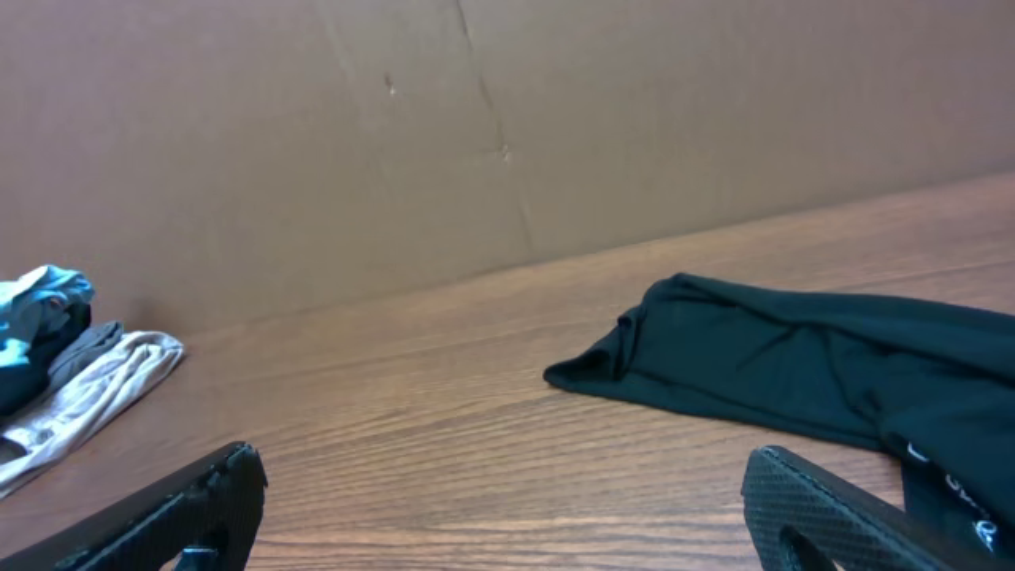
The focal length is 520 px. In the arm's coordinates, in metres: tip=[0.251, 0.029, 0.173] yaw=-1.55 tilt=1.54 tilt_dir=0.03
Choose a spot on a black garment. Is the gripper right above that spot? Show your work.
Black garment: at (868, 371)
Going straight down, the gripper lands: below the image
Gap right in the image: about 0.181 m
Gap up in the image: about 0.185 m
Image right, in the arm's axes = (cos(yaw), sin(yaw)) = (cos(-1.55), sin(-1.55)) = (0.021, -1.000)
Image up, in the arm's axes = (-sin(yaw), cos(yaw)) = (1.000, 0.021)
Move = gap right * image right + gap up * image up = 0.181 * (0.021, -1.000) + 0.185 * (1.000, 0.021) = (0.189, -0.177) m
New position = tip + move = (0.251, 0.029) + (0.189, -0.177) = (0.440, -0.148) m
Length of the move = sqrt(0.189^2 + (-0.177)^2) = 0.259 m
Lined up (within 0.02 m)? 0.259 >= 0.02, so no
